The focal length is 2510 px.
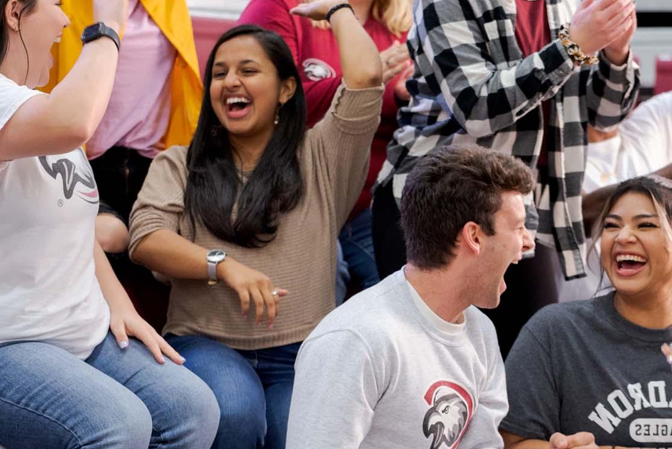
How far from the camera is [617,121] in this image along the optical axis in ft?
15.7

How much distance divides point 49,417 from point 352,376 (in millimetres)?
485

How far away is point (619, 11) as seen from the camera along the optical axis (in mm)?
4066

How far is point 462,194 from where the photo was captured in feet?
12.1

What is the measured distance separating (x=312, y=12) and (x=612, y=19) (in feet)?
3.50

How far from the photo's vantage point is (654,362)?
415 cm

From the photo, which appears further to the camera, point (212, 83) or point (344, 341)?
point (212, 83)

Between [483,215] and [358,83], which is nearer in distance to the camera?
[483,215]

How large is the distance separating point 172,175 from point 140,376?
33.2 inches

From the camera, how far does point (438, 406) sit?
3614mm

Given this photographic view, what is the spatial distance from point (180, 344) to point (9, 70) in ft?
2.56

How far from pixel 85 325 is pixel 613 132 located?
1.95m

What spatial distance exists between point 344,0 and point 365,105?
395 millimetres

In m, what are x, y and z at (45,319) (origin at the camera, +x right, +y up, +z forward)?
(-0.44, -0.14, 3.80)

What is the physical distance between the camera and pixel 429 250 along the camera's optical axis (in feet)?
12.1

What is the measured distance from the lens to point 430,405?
359 cm

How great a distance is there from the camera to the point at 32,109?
3490mm

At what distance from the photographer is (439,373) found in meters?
3.64

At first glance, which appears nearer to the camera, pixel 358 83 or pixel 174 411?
pixel 174 411

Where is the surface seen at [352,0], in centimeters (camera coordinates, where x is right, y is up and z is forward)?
(4, 52, 584)

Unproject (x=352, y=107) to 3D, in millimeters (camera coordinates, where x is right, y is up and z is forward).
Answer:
(32, 222, 4778)
